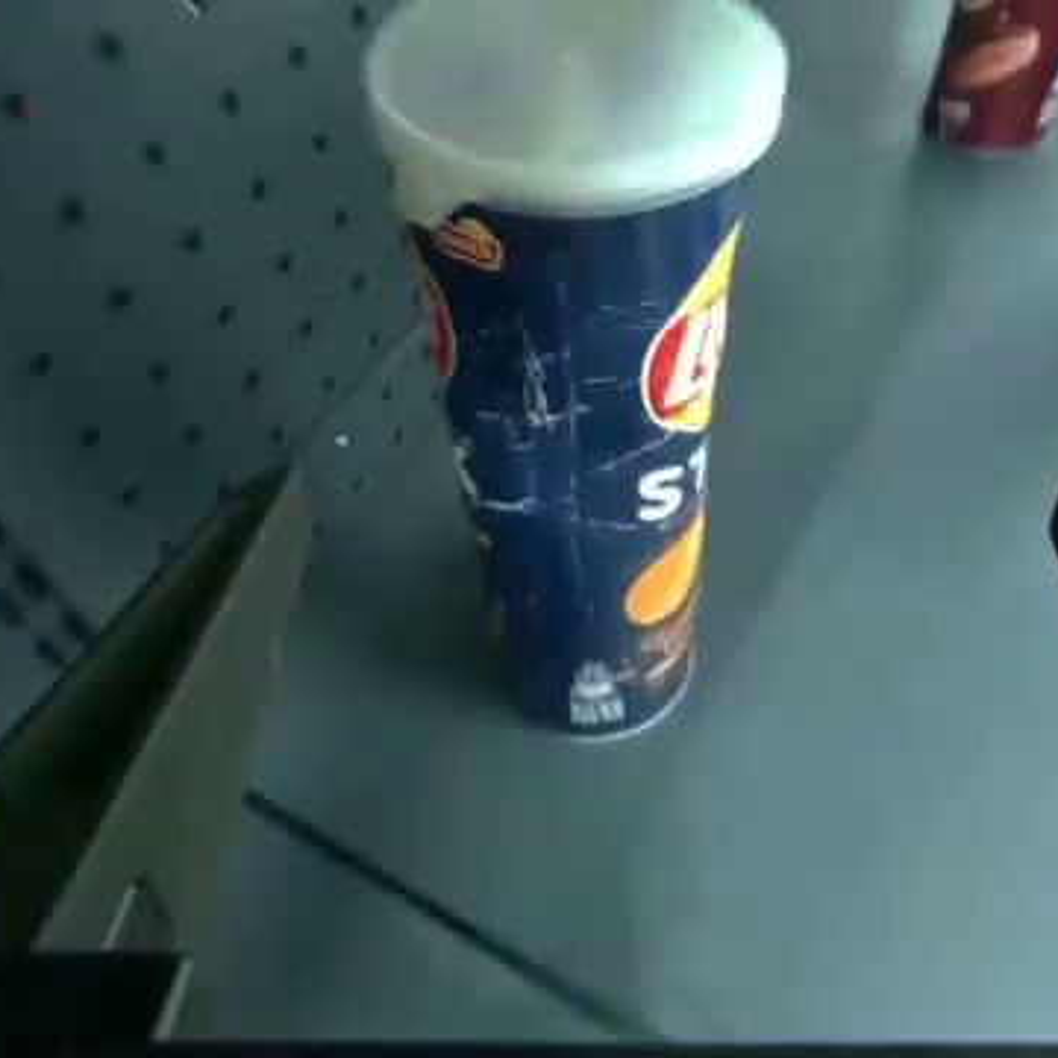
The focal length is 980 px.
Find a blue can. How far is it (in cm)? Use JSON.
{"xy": [574, 304], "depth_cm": 17.1}
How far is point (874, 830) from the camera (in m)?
0.296
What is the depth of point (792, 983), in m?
0.272
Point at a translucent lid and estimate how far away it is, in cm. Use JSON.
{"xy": [574, 107], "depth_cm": 15.7}
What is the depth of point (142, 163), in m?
0.236
